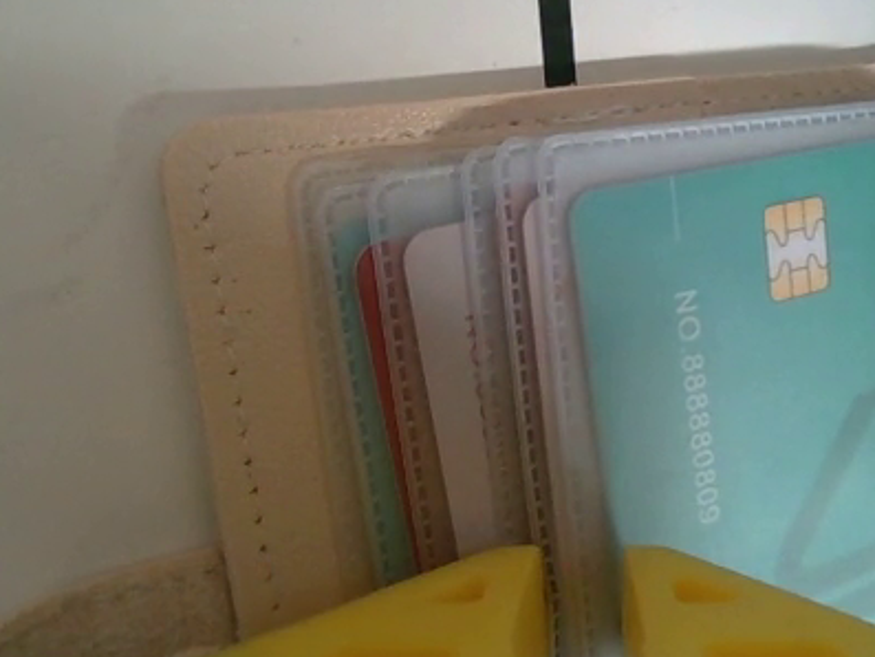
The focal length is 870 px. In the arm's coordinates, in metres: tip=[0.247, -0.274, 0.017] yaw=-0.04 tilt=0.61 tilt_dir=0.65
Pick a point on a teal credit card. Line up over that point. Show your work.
Teal credit card: pixel (779, 318)
Spot straight below the gripper: (567, 574)
Offset right in the image ≈ 0.028 m
Offset up in the image ≈ 0.027 m
Image right, in the arm's axes = (cos(yaw), sin(yaw)) = (cos(-0.04), sin(-0.04)) = (0.999, -0.040)
Image up, in the arm's axes = (-sin(yaw), cos(yaw)) = (0.040, 0.999)
Move = offset right * image right + offset up * image up = 0.028 * (0.999, -0.040) + 0.027 * (0.040, 0.999) = (0.029, 0.026) m
Target = tip + move = (0.247, -0.274) + (0.029, 0.026) = (0.276, -0.248) m
Distance to move = sqrt(0.029^2 + 0.026^2) = 0.039 m
Lined up before moving (within 0.02 m)? 0.039 >= 0.02, so no
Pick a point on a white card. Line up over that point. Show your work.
White card: pixel (435, 272)
Spot straight below the gripper: (567, 574)
Offset right in the image ≈ -0.014 m
Offset up in the image ≈ 0.034 m
Image right, in the arm's axes = (cos(yaw), sin(yaw)) = (cos(-0.04), sin(-0.04)) = (0.999, -0.040)
Image up, in the arm's axes = (-sin(yaw), cos(yaw)) = (0.040, 0.999)
Move = offset right * image right + offset up * image up = -0.014 * (0.999, -0.040) + 0.034 * (0.040, 0.999) = (-0.013, 0.035) m
Target = tip + move = (0.247, -0.274) + (-0.013, 0.035) = (0.234, -0.239) m
Distance to move = sqrt((-0.013)^2 + 0.035^2) = 0.037 m
Lined up before moving (within 0.02 m)? 0.037 >= 0.02, so no
